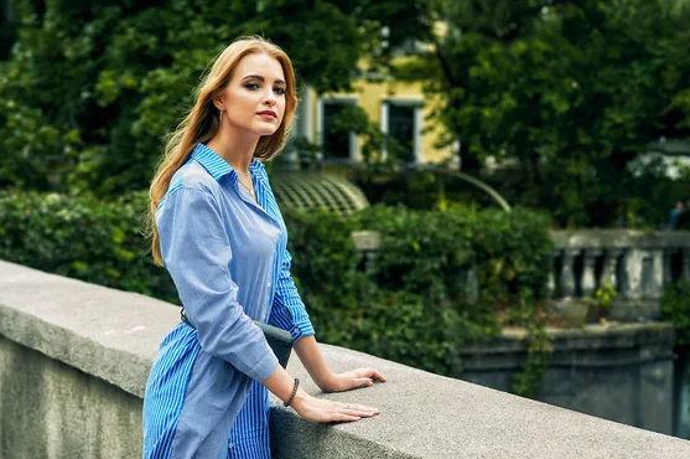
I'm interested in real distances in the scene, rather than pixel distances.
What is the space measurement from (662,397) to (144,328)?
30.0 feet

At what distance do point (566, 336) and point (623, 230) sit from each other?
1.47 meters

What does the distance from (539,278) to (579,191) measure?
2.43m

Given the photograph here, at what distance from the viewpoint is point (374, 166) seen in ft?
49.7

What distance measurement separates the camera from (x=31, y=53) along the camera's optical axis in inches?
525

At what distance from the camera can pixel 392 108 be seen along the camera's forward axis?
29.5m

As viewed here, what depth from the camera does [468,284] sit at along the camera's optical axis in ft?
36.4

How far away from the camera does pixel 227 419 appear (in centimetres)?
251

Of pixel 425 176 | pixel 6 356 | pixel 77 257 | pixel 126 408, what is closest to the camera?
pixel 126 408

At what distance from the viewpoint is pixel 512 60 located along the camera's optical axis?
1401cm

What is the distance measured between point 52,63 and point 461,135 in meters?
5.34

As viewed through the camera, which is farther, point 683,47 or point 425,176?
point 425,176

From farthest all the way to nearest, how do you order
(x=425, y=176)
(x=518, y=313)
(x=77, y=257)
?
1. (x=425, y=176)
2. (x=518, y=313)
3. (x=77, y=257)

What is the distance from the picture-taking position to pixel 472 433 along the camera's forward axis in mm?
2384

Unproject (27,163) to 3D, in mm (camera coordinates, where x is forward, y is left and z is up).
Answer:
(13008, 3737, 781)

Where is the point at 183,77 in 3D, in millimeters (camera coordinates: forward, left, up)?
(11080, 1616, 1523)

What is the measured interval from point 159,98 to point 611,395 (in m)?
5.61

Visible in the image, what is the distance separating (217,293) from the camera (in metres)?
2.38

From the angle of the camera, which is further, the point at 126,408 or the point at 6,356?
the point at 6,356

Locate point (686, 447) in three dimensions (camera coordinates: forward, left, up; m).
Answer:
(2.20, -0.68, -0.43)

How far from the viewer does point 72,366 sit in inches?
146

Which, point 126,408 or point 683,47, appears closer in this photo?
point 126,408

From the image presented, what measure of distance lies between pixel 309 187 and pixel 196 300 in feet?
37.4
